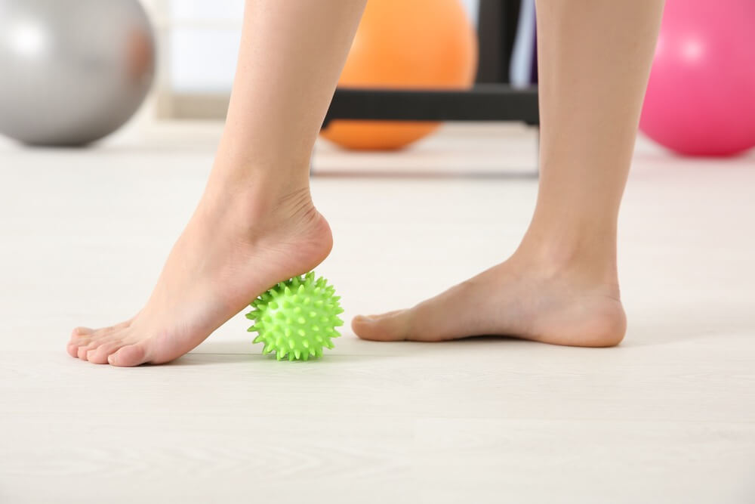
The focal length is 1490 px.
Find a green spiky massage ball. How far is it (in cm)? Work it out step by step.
Position in the image: (297, 317)
Opposite edges: (254, 338), (340, 298)
Apparent span = sqrt((340 - 254)^2 + (338 - 298)^2) = 95 px
Real span ≈ 8.1 cm
Depth = focal length * real span / apparent span = 1490 * 8.1 / 95 = 127.0 cm
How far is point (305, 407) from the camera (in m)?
1.149
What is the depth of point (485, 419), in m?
1.130
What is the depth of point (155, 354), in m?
1.258
